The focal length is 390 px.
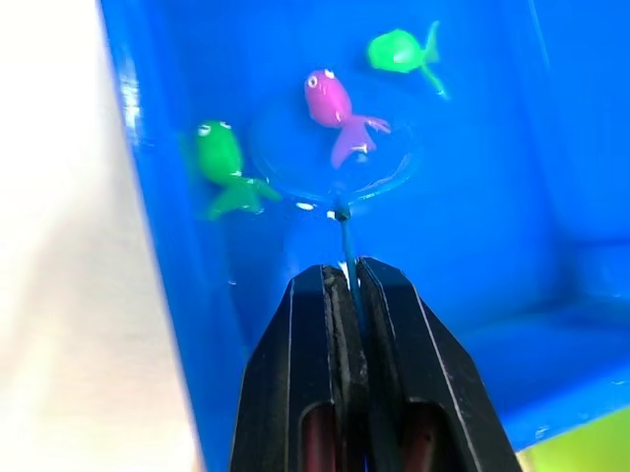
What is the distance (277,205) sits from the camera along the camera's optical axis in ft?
0.513

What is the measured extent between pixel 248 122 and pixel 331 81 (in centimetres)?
3.7

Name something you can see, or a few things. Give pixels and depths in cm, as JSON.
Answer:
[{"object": "pink fish", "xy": [335, 103], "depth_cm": 15.3}]

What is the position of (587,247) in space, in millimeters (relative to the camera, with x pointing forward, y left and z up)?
(183, -131, -7)

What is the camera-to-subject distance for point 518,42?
0.605 ft

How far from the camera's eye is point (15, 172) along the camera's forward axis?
0.155 m

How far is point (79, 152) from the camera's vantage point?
15.9 cm

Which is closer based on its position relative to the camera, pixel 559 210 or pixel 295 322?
pixel 295 322

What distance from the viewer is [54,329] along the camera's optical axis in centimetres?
15.4

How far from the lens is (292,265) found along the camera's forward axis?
0.156m

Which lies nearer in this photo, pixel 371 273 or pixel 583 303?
pixel 371 273

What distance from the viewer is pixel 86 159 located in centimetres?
16.0

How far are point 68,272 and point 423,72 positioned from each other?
0.178 m

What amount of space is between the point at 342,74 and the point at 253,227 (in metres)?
0.077

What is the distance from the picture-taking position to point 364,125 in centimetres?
16.5

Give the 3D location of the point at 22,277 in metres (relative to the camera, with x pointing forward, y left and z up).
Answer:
(0.153, 0.118, -0.018)
